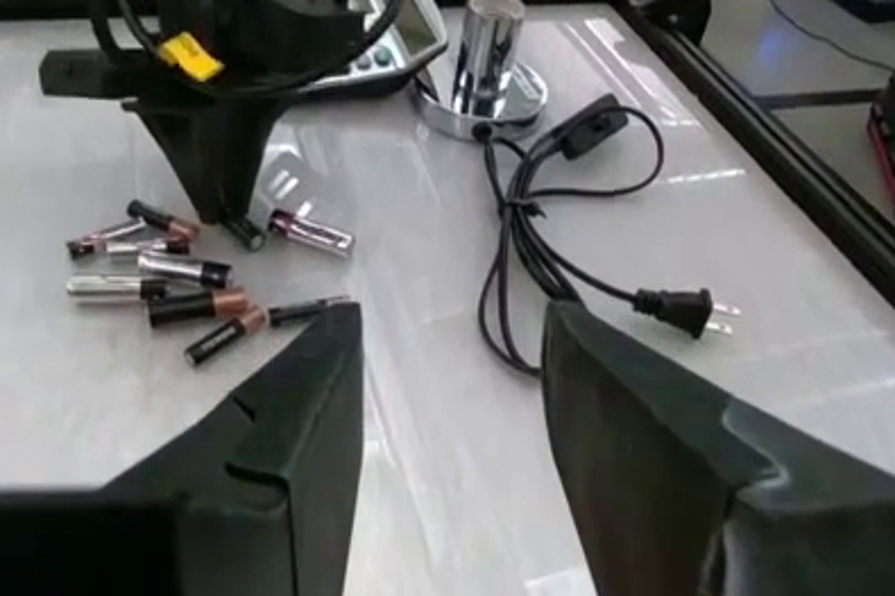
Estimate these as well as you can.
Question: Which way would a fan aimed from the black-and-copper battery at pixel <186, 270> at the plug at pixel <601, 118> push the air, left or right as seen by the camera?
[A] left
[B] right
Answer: B

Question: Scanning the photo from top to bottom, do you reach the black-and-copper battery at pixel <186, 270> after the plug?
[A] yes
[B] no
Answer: A

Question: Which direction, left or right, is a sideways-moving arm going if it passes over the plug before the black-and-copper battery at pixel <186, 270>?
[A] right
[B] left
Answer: B

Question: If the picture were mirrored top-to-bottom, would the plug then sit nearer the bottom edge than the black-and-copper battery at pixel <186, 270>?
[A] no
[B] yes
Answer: B

